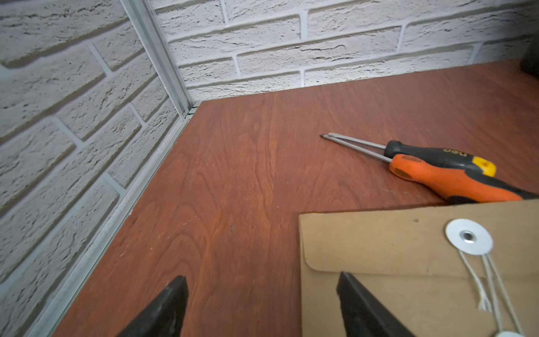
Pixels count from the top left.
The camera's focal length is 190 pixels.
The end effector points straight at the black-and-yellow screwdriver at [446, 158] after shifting 178 mm to the right and 17 mm up.
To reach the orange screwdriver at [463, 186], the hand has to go right.
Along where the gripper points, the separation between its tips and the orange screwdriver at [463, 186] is 81 mm.
